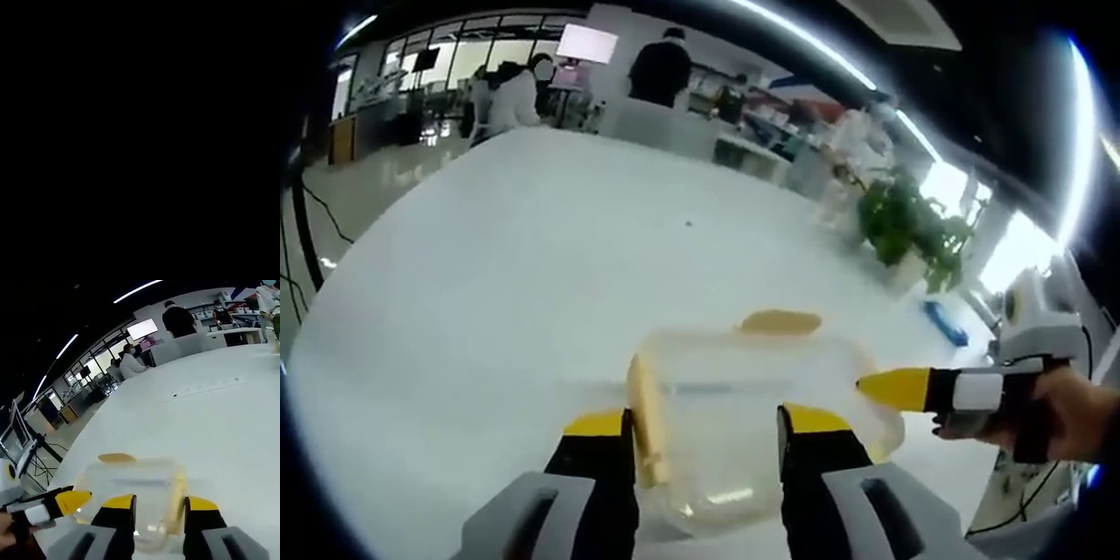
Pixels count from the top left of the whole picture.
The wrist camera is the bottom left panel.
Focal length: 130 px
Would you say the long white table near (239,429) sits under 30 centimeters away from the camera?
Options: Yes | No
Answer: Yes
